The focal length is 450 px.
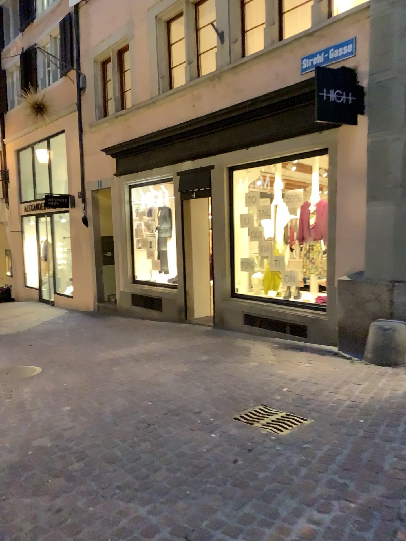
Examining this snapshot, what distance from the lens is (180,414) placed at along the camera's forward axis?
11.8ft

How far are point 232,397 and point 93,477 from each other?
1599 millimetres

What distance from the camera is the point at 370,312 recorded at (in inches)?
186

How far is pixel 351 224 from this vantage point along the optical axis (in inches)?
194

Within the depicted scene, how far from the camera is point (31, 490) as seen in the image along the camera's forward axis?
2498 mm

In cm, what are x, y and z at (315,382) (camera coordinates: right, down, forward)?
(103, 108, 411)

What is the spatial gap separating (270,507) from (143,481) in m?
0.74

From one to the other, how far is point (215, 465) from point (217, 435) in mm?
438

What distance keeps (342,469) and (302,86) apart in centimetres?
395

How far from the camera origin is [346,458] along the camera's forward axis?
2670 millimetres

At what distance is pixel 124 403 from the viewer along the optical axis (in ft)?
13.0

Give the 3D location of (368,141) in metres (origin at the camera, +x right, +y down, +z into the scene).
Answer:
(1.75, -1.30, 4.74)

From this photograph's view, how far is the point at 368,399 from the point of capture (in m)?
3.64

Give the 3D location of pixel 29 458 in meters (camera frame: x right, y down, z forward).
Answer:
(-1.12, 1.26, 2.91)

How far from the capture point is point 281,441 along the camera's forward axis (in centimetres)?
297

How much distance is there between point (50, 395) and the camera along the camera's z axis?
14.1ft

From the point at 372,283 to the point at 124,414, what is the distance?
285 cm
